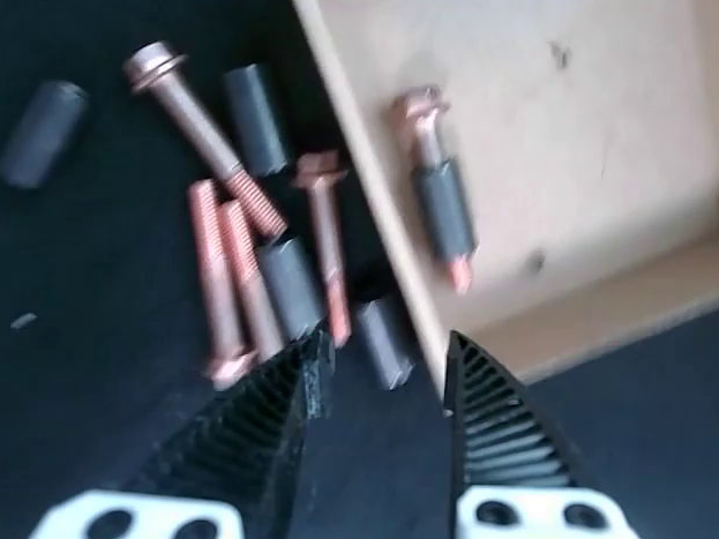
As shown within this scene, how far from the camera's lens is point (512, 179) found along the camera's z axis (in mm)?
219

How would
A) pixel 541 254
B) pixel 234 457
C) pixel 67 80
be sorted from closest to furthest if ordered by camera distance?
pixel 234 457
pixel 67 80
pixel 541 254

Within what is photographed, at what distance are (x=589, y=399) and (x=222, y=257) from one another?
191 mm

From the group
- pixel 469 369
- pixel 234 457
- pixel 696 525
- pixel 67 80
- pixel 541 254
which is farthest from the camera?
pixel 696 525

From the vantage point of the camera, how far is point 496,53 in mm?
204

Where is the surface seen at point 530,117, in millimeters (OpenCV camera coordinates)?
(69, -62, 213)

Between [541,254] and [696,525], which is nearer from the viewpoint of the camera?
[541,254]

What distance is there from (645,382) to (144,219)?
0.811 ft

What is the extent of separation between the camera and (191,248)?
0.694 ft

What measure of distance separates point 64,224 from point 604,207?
0.221m

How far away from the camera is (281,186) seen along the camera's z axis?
0.683 feet

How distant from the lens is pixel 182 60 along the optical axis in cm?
19.1

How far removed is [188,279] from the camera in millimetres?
215

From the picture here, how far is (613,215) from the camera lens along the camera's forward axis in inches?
9.05

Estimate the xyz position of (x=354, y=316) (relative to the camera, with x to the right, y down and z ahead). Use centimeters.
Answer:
(-0.2, 2.0, 22.0)

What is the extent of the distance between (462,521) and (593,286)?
18.8 centimetres

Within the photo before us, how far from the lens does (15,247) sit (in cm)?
20.1

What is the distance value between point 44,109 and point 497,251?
0.594 ft

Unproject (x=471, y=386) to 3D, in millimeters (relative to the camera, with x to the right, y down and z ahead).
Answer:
(23, 24, 107)

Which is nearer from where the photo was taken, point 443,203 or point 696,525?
point 443,203

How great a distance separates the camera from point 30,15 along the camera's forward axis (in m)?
0.179

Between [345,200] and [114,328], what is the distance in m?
0.109
